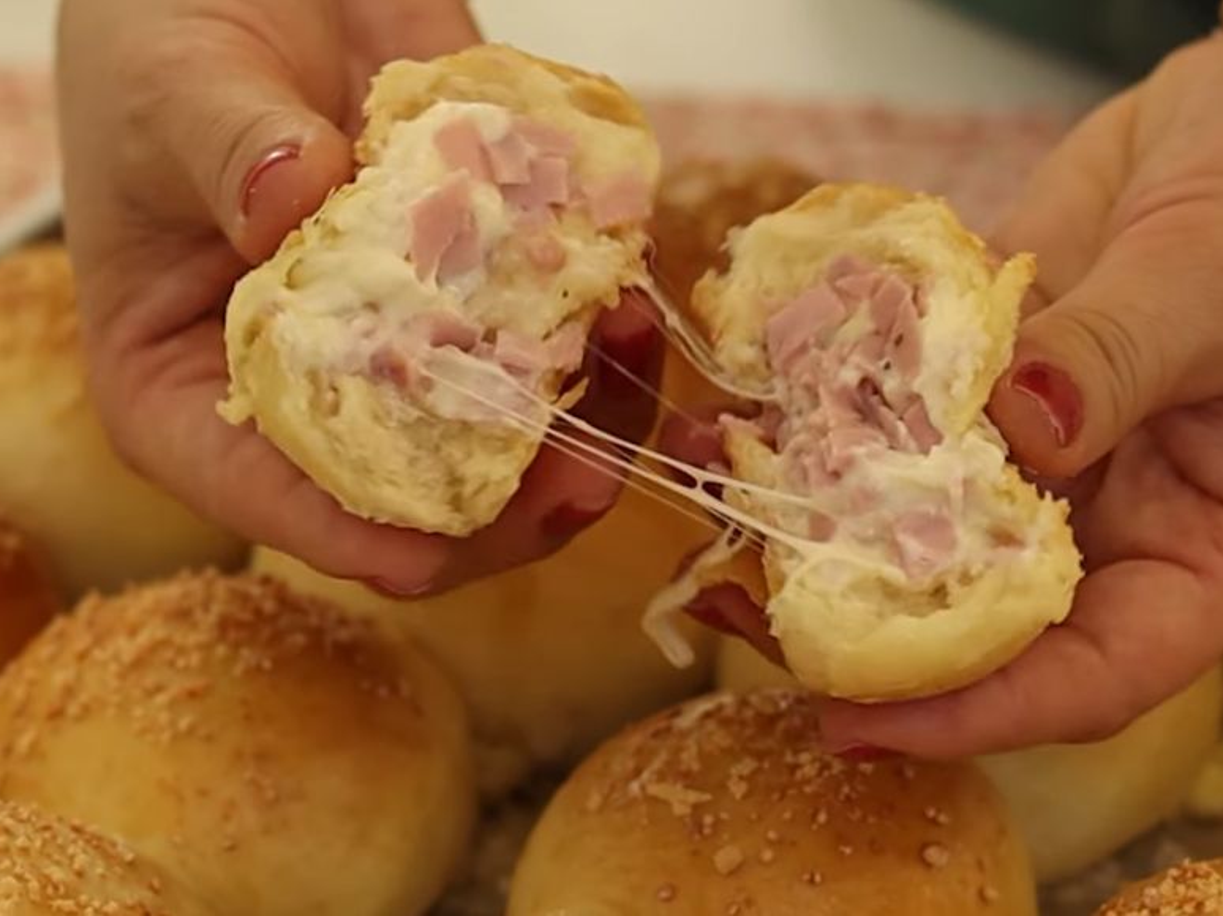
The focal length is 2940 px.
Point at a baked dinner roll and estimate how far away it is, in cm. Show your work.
Location: (879, 446)
Opposite edges: (828, 185), (928, 692)
Size in the image = √((928 - 828)² + (692 - 185)²) = 517 px
Physical size ≈ 7.5 cm
Distance from the camera = focal length × physical size / size in the image = 2940 × 7.5 / 517 = 42.6 cm
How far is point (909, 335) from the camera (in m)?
0.426
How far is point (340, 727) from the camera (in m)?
0.523
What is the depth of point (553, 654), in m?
0.564
